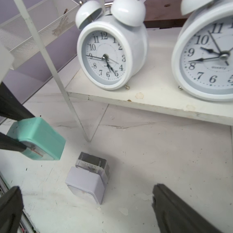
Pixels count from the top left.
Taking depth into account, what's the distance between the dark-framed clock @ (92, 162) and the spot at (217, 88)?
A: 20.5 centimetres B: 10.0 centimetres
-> A: 20.5 centimetres
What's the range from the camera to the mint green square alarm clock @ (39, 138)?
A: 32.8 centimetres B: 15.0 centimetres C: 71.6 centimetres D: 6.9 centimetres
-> B: 15.0 centimetres
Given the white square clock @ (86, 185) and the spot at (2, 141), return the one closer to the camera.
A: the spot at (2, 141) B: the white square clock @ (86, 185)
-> A: the spot at (2, 141)
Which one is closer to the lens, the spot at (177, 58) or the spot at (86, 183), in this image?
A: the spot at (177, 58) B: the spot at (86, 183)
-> A: the spot at (177, 58)
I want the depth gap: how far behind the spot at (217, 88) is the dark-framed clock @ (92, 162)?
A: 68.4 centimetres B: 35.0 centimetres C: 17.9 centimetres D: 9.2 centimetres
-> D: 9.2 centimetres
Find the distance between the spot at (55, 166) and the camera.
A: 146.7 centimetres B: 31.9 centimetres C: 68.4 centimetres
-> B: 31.9 centimetres
